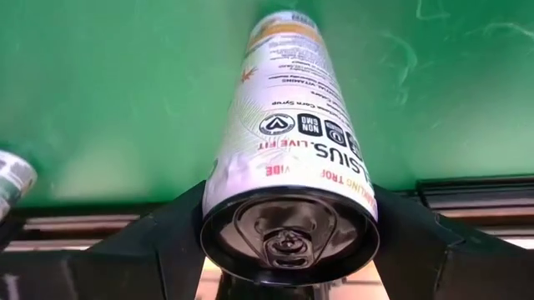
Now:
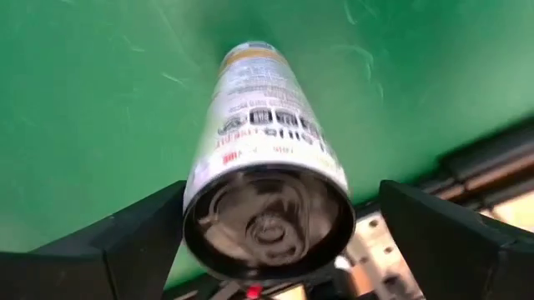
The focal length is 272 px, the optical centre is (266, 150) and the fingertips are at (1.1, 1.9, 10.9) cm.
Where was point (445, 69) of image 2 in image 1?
[473, 105]
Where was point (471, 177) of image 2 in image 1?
[438, 209]
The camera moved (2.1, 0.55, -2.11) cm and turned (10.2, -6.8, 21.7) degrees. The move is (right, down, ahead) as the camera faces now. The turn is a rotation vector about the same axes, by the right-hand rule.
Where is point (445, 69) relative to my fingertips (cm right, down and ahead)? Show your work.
Same point in image 1: (473, 105)
Lens distortion: small
Corrected for the turn = (473, 105) rotated by (-10.2, 6.8, -21.7) degrees = (493, 67)
Shift in x = 493 - 445 = 48 px
Pixels from centre = 493 - 266 = 227 px
Depth = (focal length * move right - pixels from centre * move ahead) / shift = (272 * 2.1 - 227 * (-2.11)) / 48 = (571.2 - (-478.97)) / 48 = 1050.17 / 48 = 21.9 cm
Right of the camera ≈ 14.6 cm
Down from the camera ≈ -6.6 cm
Offset = (right, down, depth) - fingertips = (14.6, -6.6, 21.9) - (1.1, 1.9, 10.9) = (13.5, -8.5, 11.0) cm
Would closing now pinch that exact spot? no
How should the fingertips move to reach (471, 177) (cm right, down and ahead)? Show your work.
Same point in image 1: (438, 209)
Lens distortion: small
Corrected for the turn = (438, 209) rotated by (-10.2, 6.8, -21.7) degrees = (515, 184)
Shift in x = 515 - 471 = 44 px
Pixels from centre = 515 - 266 = 249 px
Depth = (focal length * move right - pixels from centre * move ahead) / shift = (272 * 2.1 - 249 * (-2.11)) / 44 = (571.2 - (-525.39)) / 44 = 1096.59 / 44 = 24.9 cm
Right of the camera ≈ 19.0 cm
Down from the camera ≈ 2.4 cm
Offset = (right, down, depth) - fingertips = (19.0, 2.4, 24.9) - (1.1, 1.9, 10.9) = (17.9, 0.5, 14.0) cm
Would closing now pinch that exact spot? no
